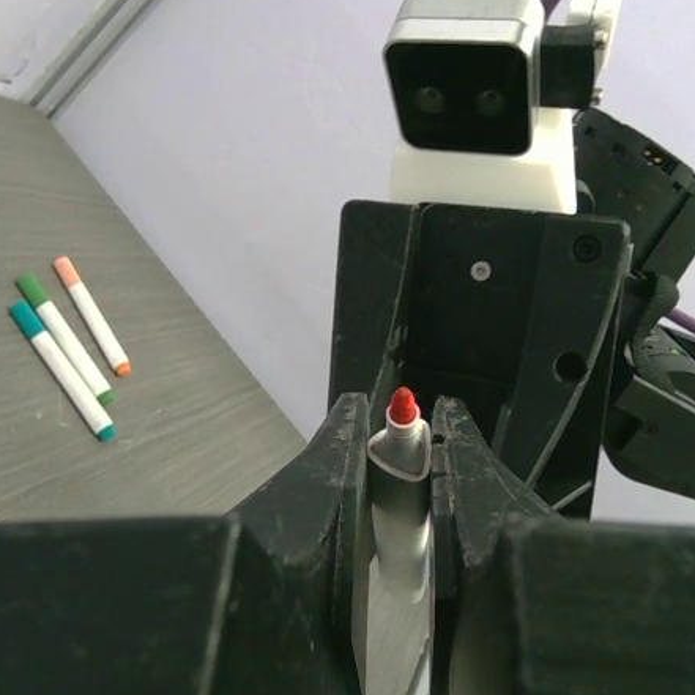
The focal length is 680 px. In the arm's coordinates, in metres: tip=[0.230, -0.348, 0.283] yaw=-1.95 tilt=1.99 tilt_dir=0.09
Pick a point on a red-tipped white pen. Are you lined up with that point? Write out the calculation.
Red-tipped white pen: pixel (401, 445)
Spot straight below the gripper: below the image
Offset right in the image ~ -0.002 m
Offset up in the image ~ -0.025 m, after correcting for the viewing angle (in raw pixels, the point is above the landing spot)
Image right, in the arm's axes = (cos(yaw), sin(yaw)) = (cos(-1.95), sin(-1.95)) = (-0.370, -0.929)
Image up, in the arm's axes = (-sin(yaw), cos(yaw)) = (0.929, -0.370)
Move = offset right * image right + offset up * image up = -0.002 * (-0.370, -0.929) + (-0.025) * (0.929, -0.370) = (-0.022, 0.011) m
New position = tip + move = (0.230, -0.348) + (-0.022, 0.011) = (0.208, -0.337) m
Distance to move = sqrt((-0.022)**2 + 0.011**2) = 0.025 m
Lined up (within 0.02 m)? 0.025 >= 0.02, so no
